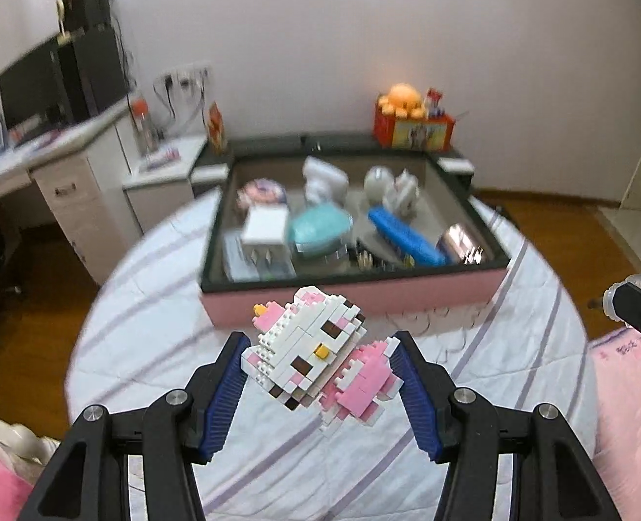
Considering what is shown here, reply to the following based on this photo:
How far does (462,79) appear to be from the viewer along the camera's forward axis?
3.918ft

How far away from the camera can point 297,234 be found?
29.8 cm

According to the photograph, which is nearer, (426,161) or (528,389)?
(528,389)

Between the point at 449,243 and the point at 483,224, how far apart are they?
1.91 inches

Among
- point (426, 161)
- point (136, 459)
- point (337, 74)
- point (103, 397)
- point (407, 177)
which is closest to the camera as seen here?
point (136, 459)

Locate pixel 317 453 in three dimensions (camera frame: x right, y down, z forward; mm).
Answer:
(-2, 139, 185)

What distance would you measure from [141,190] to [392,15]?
130.3cm

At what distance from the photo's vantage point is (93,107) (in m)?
0.792

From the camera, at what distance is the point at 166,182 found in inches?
40.30

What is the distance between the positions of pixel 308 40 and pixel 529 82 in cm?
124.5

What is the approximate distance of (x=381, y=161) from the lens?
1.353 feet

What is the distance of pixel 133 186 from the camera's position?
100.7 cm

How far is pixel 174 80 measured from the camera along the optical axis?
1.057 metres

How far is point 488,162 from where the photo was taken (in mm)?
1550

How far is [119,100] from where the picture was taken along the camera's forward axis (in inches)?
37.17

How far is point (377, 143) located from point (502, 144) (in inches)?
34.33

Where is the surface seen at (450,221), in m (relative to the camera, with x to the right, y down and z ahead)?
(0.165, -0.049, 0.354)

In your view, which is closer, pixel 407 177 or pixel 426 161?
pixel 407 177

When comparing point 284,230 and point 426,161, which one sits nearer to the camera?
point 284,230

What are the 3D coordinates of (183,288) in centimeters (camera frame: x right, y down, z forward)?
(-14.3, 2.9, 29.1)

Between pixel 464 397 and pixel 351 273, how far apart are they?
0.545 ft

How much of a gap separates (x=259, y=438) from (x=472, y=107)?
169.1 centimetres

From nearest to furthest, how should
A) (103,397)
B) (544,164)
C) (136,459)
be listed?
(136,459) → (103,397) → (544,164)
